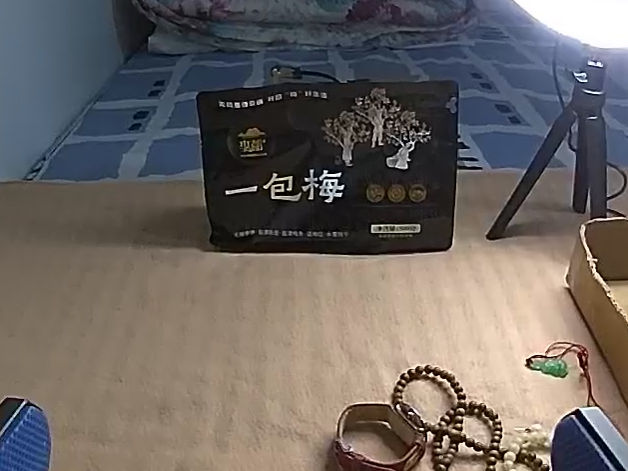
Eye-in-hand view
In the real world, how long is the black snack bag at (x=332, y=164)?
roughly 23.6 cm

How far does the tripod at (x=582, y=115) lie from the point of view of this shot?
roughly 52.3 cm

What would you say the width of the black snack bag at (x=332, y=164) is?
roughly 15.9 cm

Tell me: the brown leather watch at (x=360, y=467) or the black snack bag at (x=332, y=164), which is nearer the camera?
the brown leather watch

